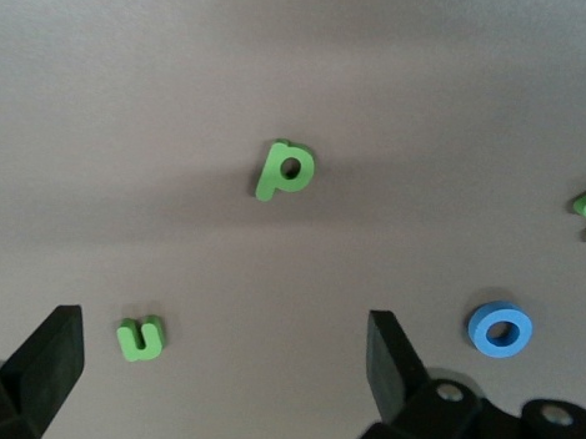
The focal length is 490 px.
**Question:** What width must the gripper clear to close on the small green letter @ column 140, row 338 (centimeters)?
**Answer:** A grasp on the small green letter @ column 140, row 338 requires a jaw opening of about 2.7 centimeters.

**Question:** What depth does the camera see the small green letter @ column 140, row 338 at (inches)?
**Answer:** Along the camera's viewing axis, the small green letter @ column 140, row 338 is 11.1 inches out.

